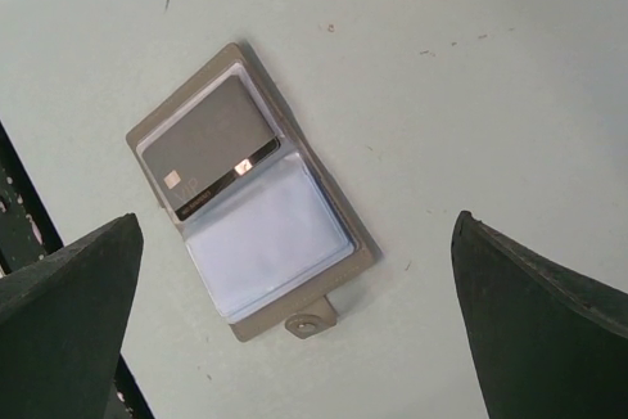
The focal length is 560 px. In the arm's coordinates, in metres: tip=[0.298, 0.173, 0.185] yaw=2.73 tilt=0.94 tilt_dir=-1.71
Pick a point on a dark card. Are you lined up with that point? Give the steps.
Dark card: pixel (207, 147)
Spot straight below the gripper: (403, 195)
Error right in the image ~ -0.119 m
Error up in the image ~ 0.029 m
Image right, in the arm's axes = (cos(yaw), sin(yaw)) = (cos(2.73), sin(2.73)) = (-0.916, 0.400)
Image up, in the arm's axes = (-sin(yaw), cos(yaw)) = (-0.400, -0.916)
Move = error right * image right + error up * image up = -0.119 * (-0.916, 0.400) + 0.029 * (-0.400, -0.916) = (0.097, -0.074) m
Goal = tip + move = (0.298, 0.173) + (0.097, -0.074) = (0.395, 0.099) m
Length of the move = sqrt(0.097**2 + (-0.074)**2) = 0.122 m
Lined up (within 0.02 m)? 0.122 >= 0.02, so no
